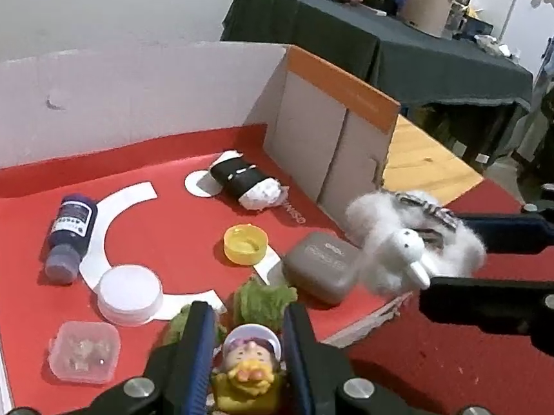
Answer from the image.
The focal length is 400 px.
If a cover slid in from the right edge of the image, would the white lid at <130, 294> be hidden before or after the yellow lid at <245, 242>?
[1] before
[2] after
2
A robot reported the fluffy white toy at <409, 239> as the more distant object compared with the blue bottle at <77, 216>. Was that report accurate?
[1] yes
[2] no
2
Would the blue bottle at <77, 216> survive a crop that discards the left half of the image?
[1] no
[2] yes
1
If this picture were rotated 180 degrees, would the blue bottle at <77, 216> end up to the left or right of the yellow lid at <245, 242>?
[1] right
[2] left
1
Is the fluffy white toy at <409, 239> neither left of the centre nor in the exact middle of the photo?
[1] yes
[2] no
1
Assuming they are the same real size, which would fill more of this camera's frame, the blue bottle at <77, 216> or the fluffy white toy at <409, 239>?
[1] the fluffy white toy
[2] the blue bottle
1
